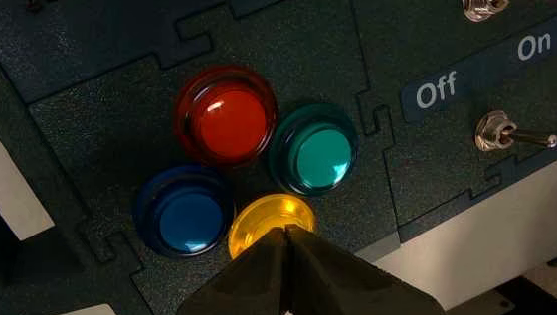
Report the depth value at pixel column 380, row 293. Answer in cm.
Its depth is about 8.7 cm.
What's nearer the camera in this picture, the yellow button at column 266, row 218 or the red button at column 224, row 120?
It looks like the red button is nearer.
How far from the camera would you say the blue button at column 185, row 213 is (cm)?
It's roughly 12.8 cm from the lens.
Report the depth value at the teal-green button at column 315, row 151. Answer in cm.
Depth: 13.8 cm.
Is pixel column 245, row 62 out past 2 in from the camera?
Yes
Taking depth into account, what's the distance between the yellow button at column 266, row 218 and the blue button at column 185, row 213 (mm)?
roughly 29 mm
